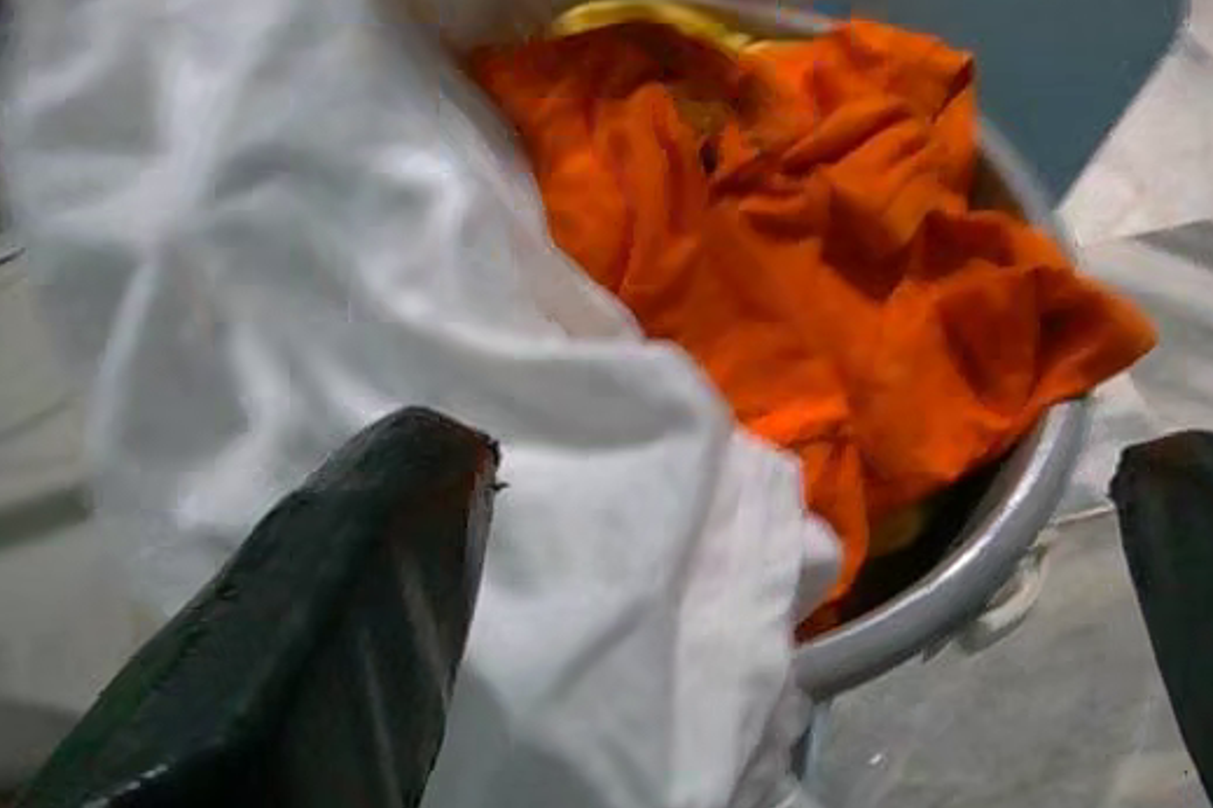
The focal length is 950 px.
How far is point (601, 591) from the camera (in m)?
0.204
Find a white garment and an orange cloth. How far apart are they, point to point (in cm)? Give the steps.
White garment: at (279, 234), depth ≈ 20.8 cm
Orange cloth: at (767, 199), depth ≈ 31.1 cm
Gap across the image ≈ 11.6 cm
Depth gap = 31.1 - 20.8 = 10.3 cm
Straight-line distance = √(gap across the image² + depth gap²) = √(11.6² + 10.3²) = 15.5 cm
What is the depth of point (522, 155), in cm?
27.8
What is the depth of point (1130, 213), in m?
1.160
